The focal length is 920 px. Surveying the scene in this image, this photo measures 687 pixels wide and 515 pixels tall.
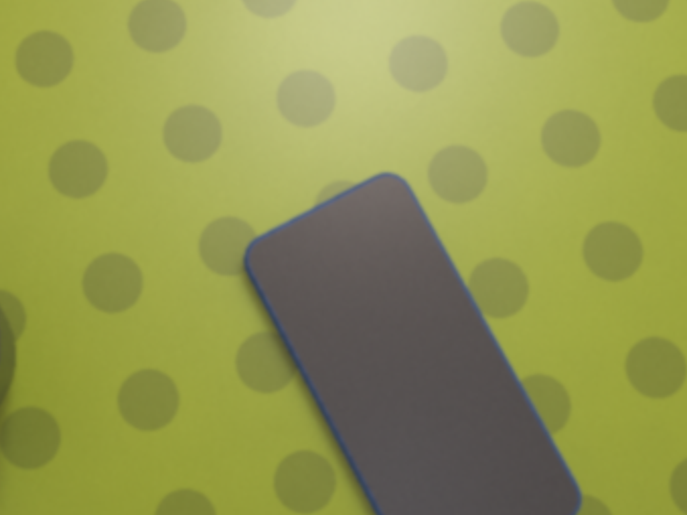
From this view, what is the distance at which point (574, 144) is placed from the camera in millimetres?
388

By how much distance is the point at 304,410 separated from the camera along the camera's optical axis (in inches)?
14.12

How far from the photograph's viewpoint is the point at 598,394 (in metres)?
0.37

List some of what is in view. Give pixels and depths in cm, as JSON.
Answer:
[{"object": "phone", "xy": [412, 382], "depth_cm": 35.7}]

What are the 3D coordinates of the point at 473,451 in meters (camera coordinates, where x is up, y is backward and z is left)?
(-0.073, -0.356, -0.049)

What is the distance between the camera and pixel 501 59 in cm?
38.9

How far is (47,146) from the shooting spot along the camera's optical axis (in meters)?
0.36

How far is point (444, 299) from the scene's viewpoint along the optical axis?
1.192 ft

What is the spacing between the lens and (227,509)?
1.146 ft

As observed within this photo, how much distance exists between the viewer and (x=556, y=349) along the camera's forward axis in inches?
14.75
